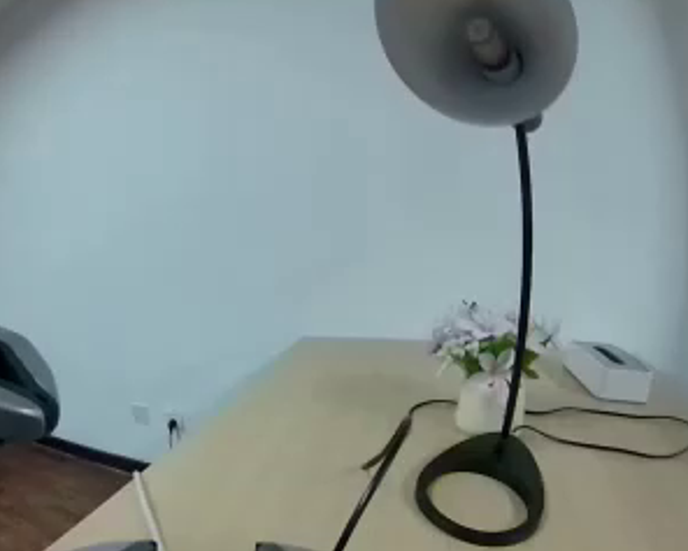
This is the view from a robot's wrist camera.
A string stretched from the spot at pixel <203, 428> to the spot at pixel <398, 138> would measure 34.4 in.
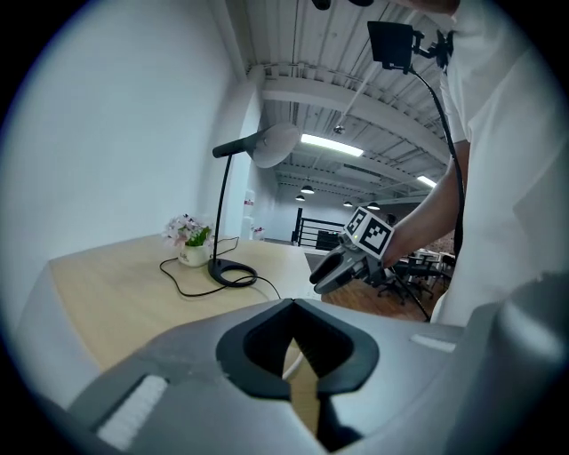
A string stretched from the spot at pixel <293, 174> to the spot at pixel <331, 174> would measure 50.3 in.
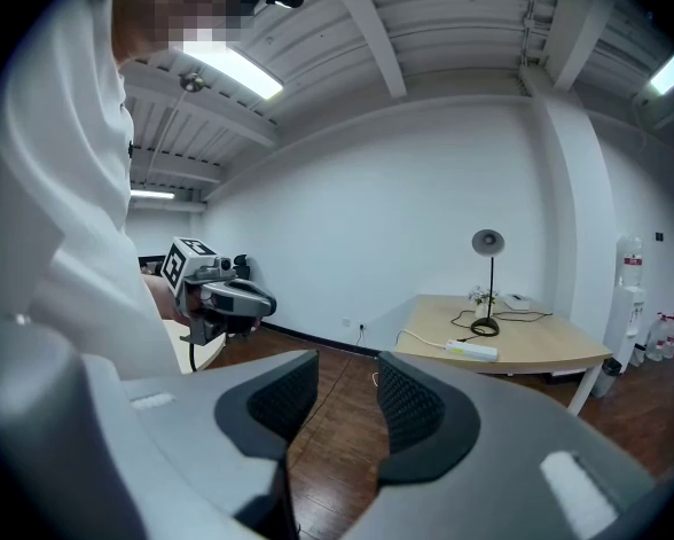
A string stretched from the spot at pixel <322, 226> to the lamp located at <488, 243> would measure 61.4 in.
